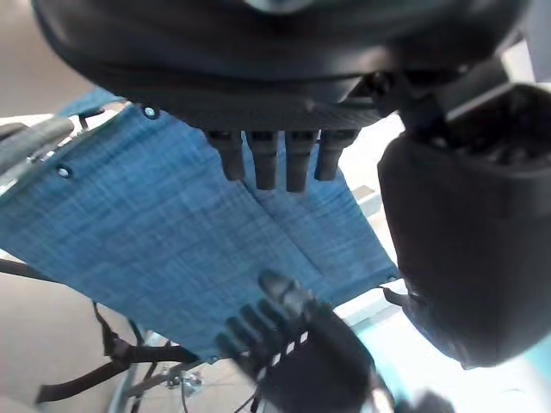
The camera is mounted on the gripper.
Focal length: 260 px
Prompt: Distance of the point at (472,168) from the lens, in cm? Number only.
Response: 5.3

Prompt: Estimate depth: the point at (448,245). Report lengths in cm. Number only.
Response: 6.8

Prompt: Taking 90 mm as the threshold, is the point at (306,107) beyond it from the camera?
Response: No.

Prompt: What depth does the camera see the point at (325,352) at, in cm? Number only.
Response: 25.1

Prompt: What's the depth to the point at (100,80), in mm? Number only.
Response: 54

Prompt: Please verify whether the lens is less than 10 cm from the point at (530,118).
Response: Yes.

